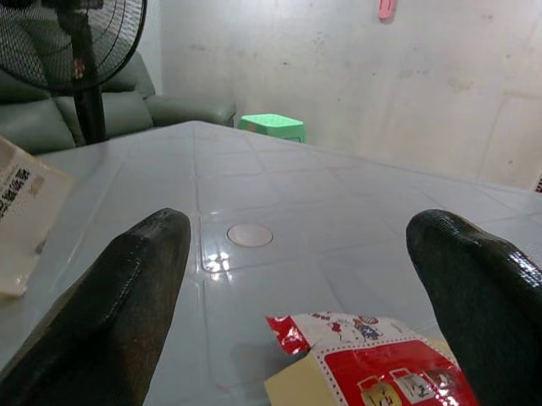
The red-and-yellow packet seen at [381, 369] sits 19.7cm from the camera.
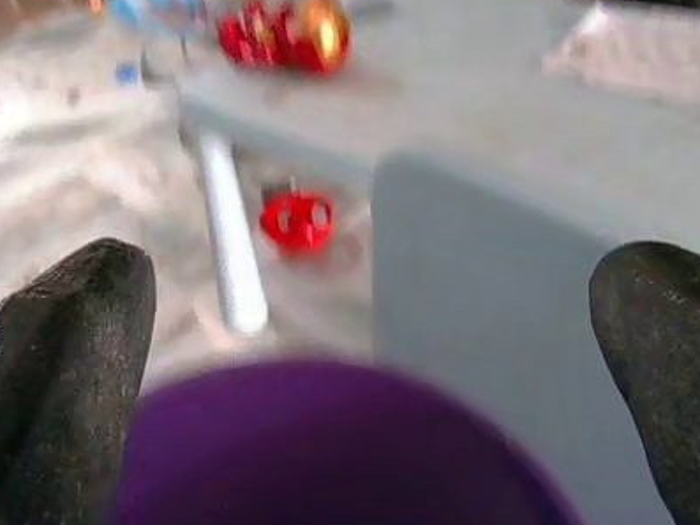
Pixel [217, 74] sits 97.9cm from the camera.
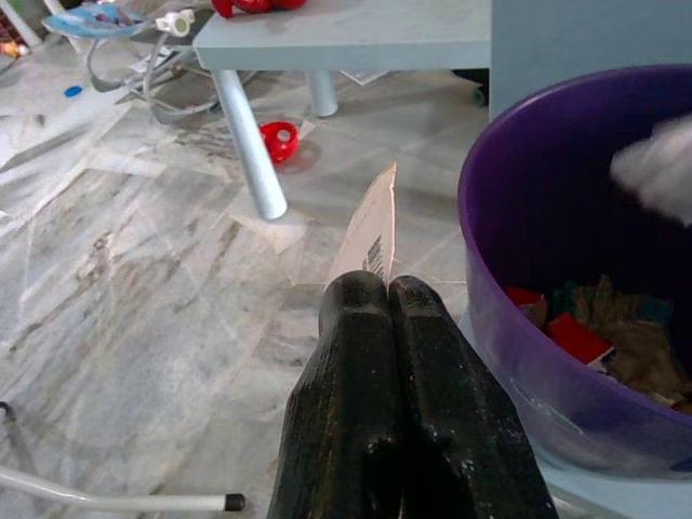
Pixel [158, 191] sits 129.9cm from the camera.
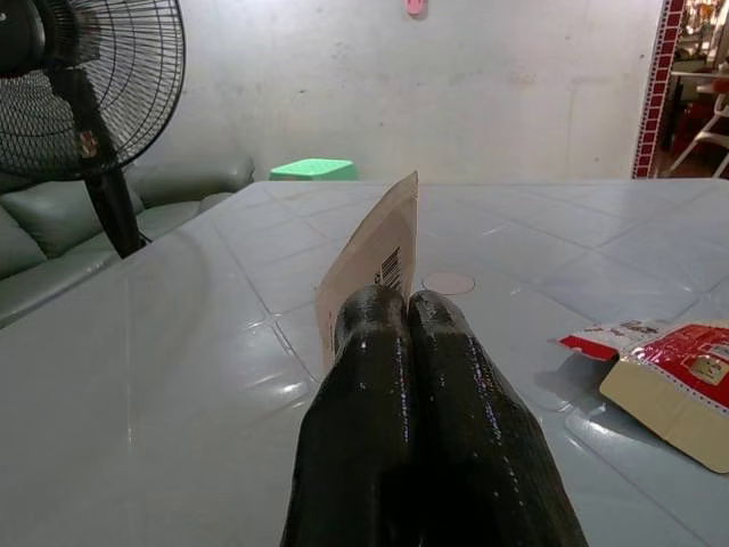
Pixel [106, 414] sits 29.8cm from the camera.
